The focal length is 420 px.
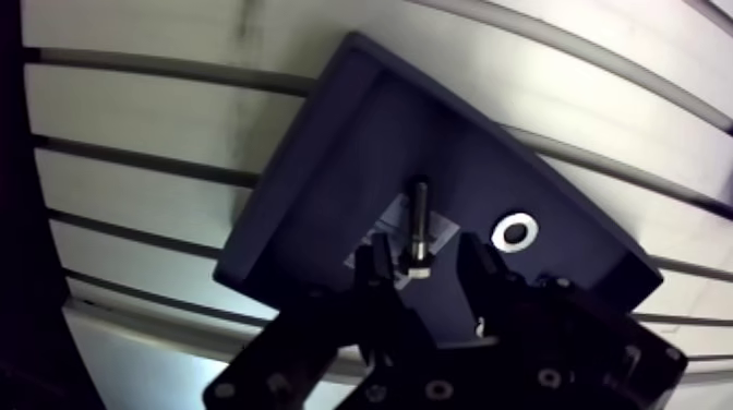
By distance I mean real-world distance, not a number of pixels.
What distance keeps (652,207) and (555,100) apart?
0.325 feet

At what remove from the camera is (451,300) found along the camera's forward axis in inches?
8.82

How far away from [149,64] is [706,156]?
0.978ft

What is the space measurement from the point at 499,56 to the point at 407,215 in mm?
83

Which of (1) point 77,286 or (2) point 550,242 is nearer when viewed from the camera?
(2) point 550,242

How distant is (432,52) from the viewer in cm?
15.9

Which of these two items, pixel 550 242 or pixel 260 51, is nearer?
pixel 260 51

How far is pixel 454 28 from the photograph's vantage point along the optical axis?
153 millimetres

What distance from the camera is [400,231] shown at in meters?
0.199

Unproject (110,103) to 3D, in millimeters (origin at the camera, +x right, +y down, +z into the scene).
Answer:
(-115, -51, 172)

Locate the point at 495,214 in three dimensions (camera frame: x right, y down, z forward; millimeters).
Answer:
(70, 2, 193)

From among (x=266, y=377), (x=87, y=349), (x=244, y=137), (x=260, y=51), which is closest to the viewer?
(x=266, y=377)

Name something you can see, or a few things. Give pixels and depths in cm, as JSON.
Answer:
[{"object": "tray", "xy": [360, 142], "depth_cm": 17.6}, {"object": "washer", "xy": [514, 231], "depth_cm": 19.7}, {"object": "bolt", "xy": [417, 224], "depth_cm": 18.5}]

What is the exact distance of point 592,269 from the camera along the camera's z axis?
0.696 ft

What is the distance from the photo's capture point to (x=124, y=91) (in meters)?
0.169

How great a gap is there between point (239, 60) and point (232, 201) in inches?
2.81

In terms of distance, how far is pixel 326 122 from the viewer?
146 mm

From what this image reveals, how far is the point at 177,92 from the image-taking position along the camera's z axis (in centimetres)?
17.0
